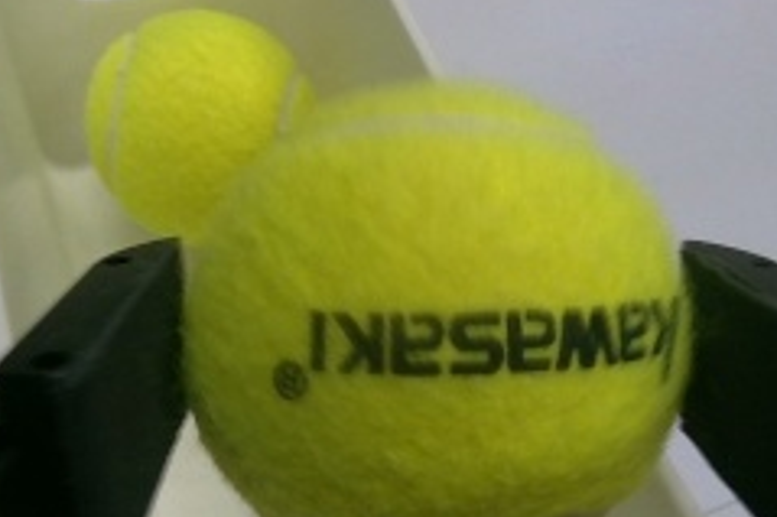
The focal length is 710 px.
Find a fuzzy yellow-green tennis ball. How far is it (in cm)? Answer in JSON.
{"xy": [437, 343], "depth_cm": 6.3}
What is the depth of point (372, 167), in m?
0.07
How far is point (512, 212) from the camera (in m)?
0.07
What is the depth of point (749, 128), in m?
0.29
